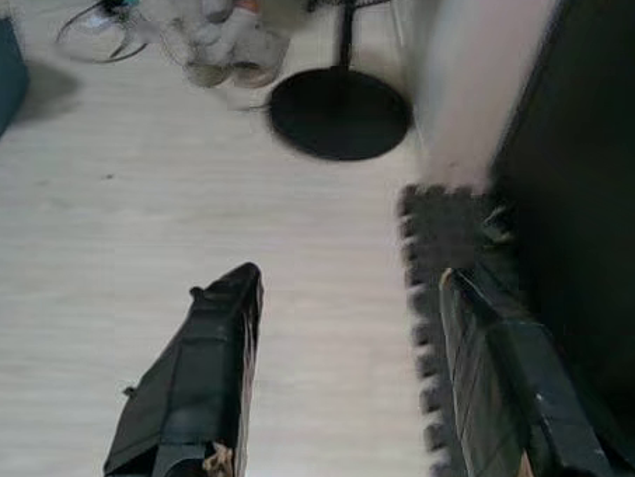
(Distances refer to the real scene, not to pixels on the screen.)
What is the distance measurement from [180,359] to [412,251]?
961 millimetres

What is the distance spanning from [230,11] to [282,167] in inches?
20.01

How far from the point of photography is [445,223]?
3.439 feet

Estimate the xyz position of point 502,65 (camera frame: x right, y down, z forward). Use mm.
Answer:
(288, -271, 895)

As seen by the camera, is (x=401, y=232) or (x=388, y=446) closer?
(x=388, y=446)

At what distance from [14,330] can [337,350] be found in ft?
1.674

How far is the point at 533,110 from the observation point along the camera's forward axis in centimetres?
91.4

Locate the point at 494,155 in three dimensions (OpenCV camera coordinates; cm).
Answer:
(31.7, -15.1, 103.9)

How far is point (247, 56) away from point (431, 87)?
0.478m

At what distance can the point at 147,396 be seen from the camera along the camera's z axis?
73 millimetres

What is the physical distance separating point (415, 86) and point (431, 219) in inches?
12.84

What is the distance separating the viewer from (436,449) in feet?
2.701

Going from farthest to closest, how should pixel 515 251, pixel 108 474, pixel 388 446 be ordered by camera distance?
1. pixel 515 251
2. pixel 388 446
3. pixel 108 474

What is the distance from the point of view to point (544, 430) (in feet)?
0.222

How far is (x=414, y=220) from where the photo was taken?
105.6 centimetres

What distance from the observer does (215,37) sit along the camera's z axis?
136.9cm

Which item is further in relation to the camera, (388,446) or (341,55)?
(341,55)

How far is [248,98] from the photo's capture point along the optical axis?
1.299 meters

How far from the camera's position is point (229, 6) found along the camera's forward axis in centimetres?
139.7

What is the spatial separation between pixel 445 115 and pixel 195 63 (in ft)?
2.171

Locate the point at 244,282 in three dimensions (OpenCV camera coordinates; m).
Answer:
(-0.012, 0.007, 0.094)

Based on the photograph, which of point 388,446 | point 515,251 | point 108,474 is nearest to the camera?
point 108,474

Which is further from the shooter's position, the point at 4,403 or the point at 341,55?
the point at 341,55
